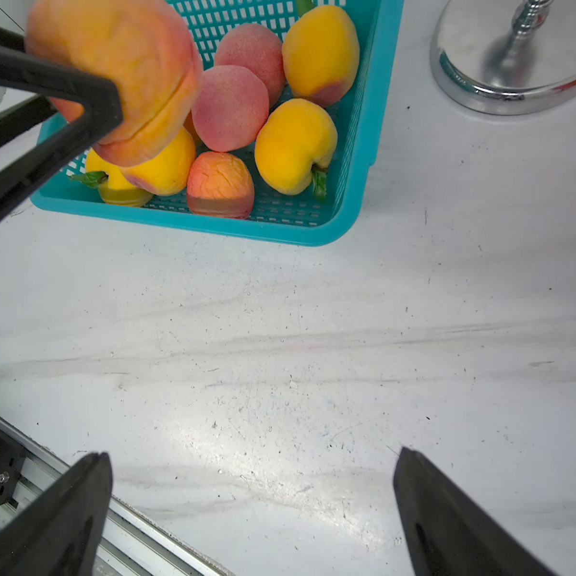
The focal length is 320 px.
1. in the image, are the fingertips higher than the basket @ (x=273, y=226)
no
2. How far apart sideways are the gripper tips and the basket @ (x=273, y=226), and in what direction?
right by 1.5 centimeters
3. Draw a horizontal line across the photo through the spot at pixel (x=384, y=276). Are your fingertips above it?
no
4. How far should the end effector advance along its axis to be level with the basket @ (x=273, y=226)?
17.9 centimeters
